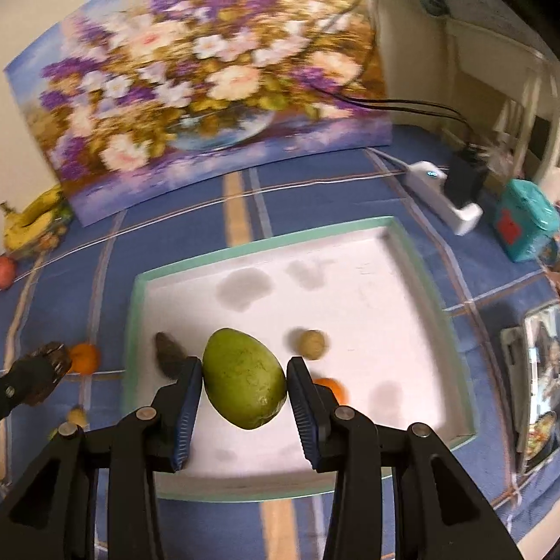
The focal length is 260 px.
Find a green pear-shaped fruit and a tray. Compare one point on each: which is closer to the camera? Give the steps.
Green pear-shaped fruit: at (245, 384), depth ≈ 10.1 cm
Tray: at (372, 280), depth ≈ 23.9 cm
Depths: 10.1 < 23.9
Closer to the camera: green pear-shaped fruit
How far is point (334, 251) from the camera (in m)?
0.266
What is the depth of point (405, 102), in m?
0.334
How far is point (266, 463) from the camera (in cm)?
18.3
